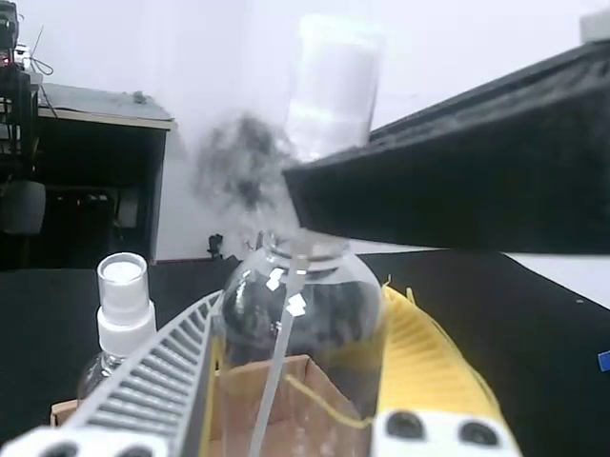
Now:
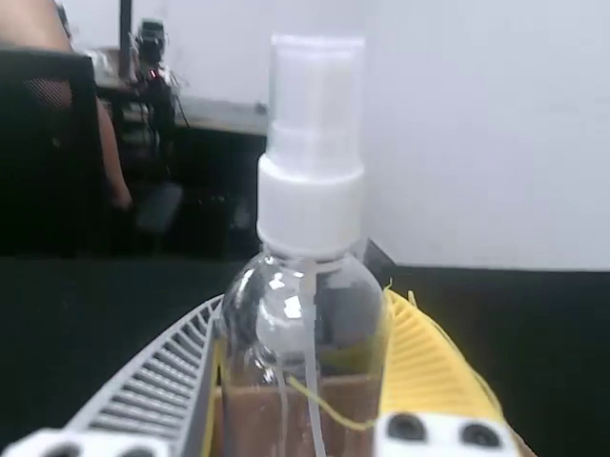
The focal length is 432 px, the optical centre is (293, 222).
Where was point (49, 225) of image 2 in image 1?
out of view
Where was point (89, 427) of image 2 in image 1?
on the gripper
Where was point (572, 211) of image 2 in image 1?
hidden
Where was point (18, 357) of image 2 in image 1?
out of view
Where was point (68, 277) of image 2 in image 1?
out of view
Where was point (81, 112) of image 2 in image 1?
out of view
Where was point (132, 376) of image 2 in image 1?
on the gripper
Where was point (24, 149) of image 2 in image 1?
out of view
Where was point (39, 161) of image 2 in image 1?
out of view
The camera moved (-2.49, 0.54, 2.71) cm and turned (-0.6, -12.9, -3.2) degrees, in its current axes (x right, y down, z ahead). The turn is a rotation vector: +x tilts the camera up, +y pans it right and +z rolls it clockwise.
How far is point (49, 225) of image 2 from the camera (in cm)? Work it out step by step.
Same point in image 1: out of view, so can't triangulate
Estimated depth ~ 56.4 cm
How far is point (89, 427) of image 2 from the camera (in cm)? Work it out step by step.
Same point in image 1: it moves with the camera, so can't triangulate
Estimated depth ~ 7.7 cm
